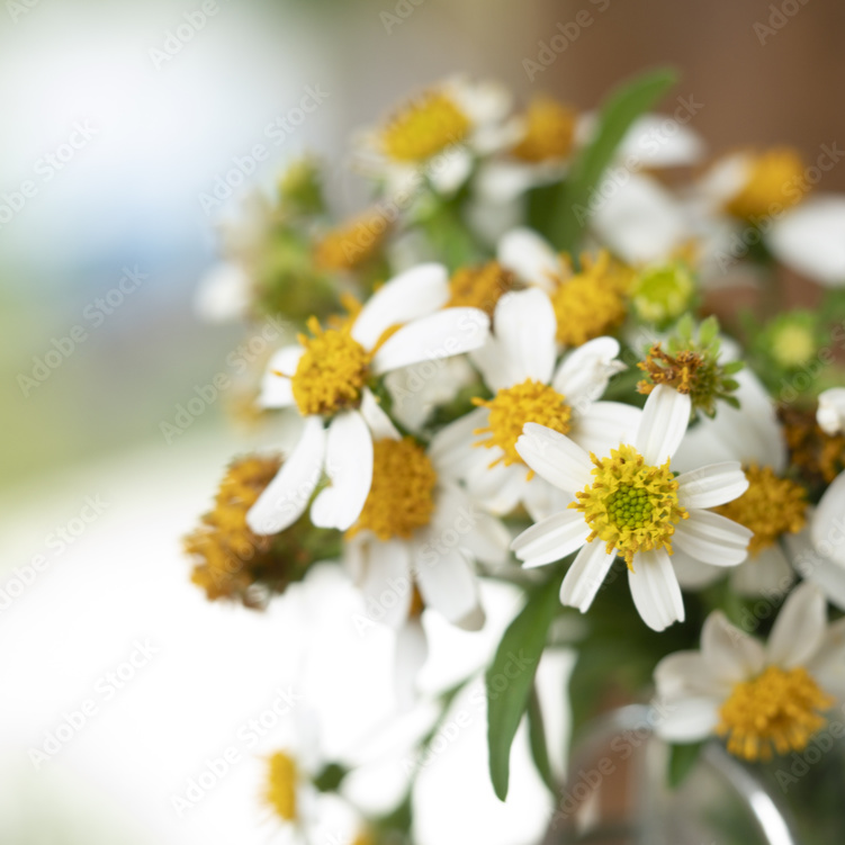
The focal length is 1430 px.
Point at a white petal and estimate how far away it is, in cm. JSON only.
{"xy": [432, 339], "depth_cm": 12.8}
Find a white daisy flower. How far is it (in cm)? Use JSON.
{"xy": [350, 395], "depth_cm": 13.3}
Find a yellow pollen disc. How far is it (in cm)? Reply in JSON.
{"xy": [233, 536], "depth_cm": 13.7}
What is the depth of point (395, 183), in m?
0.17
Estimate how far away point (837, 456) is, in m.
0.13
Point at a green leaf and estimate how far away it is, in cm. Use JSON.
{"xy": [517, 675], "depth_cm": 12.9}
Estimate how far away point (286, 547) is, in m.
0.14
